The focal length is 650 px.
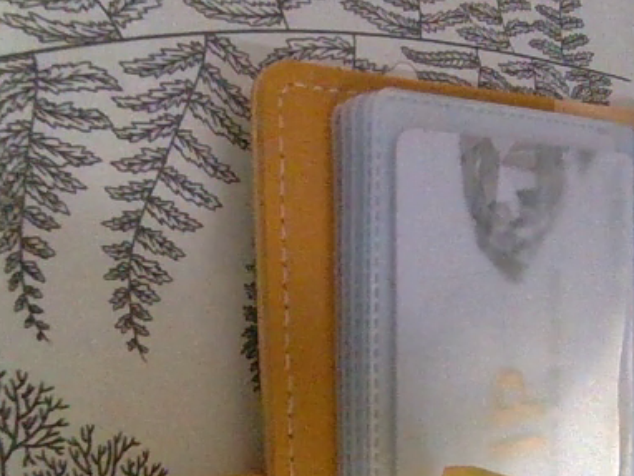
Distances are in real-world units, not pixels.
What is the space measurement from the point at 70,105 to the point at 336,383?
0.168ft

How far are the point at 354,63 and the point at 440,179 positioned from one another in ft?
0.083

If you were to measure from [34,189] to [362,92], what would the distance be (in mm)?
47

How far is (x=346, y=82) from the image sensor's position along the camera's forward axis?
3.70 inches

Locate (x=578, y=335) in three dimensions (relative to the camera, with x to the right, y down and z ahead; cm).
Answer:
(4.5, 1.7, 10.8)

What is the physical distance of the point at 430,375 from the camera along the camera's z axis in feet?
0.302

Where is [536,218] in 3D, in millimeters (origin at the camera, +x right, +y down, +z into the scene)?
(35, -3, 103)

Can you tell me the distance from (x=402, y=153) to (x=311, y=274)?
21 millimetres

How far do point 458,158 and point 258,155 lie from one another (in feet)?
0.098

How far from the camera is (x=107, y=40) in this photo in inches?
3.46

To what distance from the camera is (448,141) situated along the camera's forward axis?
94mm

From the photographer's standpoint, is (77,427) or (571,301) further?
(571,301)

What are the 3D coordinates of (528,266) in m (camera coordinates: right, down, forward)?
(0.034, 0.005, 0.102)

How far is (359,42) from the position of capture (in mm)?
105

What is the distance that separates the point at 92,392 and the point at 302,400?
1.09 inches

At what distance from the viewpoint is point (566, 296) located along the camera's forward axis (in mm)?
106

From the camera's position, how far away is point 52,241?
8.4 cm

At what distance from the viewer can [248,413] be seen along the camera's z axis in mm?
94

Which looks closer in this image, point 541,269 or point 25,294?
point 25,294

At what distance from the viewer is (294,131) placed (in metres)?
0.089

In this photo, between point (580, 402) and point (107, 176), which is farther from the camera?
point (580, 402)
